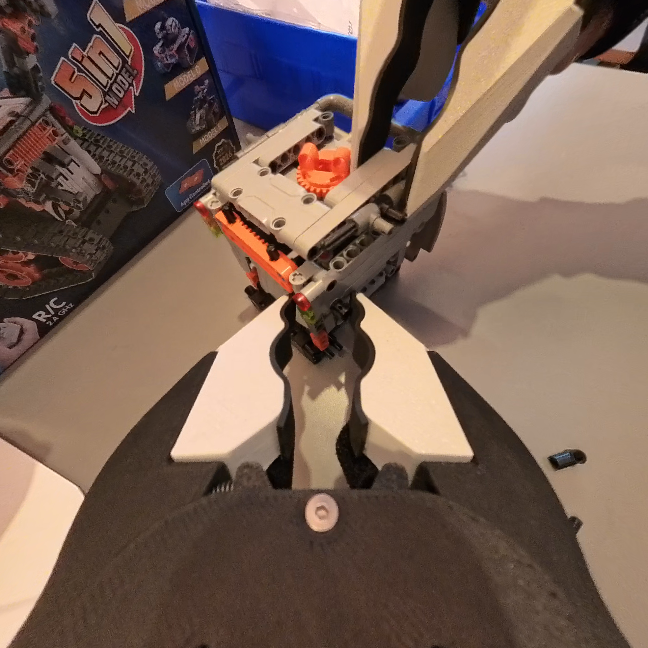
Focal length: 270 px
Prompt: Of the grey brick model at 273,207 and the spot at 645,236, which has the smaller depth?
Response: the grey brick model at 273,207

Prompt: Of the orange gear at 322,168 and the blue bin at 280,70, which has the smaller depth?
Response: the orange gear

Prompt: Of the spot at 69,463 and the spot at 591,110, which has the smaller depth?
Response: the spot at 69,463

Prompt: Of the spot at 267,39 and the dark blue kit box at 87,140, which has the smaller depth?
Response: the dark blue kit box at 87,140

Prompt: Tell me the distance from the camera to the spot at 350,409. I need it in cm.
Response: roughly 18.2 centimetres

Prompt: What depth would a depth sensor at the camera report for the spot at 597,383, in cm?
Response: roughly 17.6 centimetres

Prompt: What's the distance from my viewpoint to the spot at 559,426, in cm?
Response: roughly 16.7 centimetres

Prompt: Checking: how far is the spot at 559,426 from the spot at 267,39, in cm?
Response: roughly 35.3 centimetres

